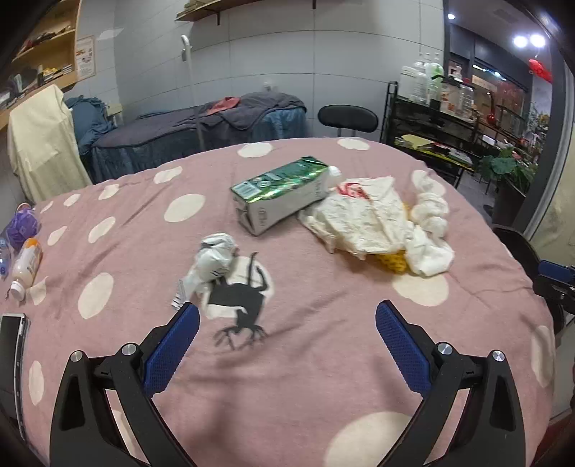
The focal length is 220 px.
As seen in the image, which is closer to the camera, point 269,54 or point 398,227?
point 398,227

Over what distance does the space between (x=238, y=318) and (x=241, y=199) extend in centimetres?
11.8

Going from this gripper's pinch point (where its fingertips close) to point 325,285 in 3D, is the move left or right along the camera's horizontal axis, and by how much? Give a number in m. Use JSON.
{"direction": "right", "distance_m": 0.033}

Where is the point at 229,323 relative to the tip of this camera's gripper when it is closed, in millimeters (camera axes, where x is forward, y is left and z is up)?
(27, 45, -29)

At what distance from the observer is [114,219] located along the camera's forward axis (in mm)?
320

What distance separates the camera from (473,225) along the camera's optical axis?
23.7 cm

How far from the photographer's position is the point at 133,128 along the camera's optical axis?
1101mm

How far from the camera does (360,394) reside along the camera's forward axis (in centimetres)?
11.3

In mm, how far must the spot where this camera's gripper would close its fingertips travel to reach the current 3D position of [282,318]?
40

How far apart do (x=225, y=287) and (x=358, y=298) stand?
0.385 feet

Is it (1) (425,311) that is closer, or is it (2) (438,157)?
(1) (425,311)

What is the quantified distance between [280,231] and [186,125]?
78.3 cm

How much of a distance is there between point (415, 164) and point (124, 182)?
671 mm

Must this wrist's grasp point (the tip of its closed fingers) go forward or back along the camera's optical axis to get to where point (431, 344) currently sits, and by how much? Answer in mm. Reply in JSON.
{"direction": "back", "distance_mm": 63}

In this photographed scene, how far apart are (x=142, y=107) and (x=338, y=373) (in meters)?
2.609

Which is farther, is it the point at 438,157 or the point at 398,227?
the point at 438,157

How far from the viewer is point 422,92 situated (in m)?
0.608

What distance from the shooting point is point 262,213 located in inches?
8.88

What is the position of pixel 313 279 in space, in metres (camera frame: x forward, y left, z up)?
(0.199, -0.023, -0.035)

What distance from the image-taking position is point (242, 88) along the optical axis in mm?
1228

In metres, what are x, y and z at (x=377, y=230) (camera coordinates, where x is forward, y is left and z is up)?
(0.222, -0.095, 0.011)

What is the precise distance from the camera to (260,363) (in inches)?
5.35

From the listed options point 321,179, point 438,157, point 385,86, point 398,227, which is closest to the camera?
point 398,227

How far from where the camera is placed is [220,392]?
120 millimetres

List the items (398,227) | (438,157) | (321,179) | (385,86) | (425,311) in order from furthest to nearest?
1. (385,86)
2. (438,157)
3. (321,179)
4. (398,227)
5. (425,311)

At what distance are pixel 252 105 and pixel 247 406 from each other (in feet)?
3.094

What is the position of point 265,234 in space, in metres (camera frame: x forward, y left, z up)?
(0.244, 0.026, 0.007)
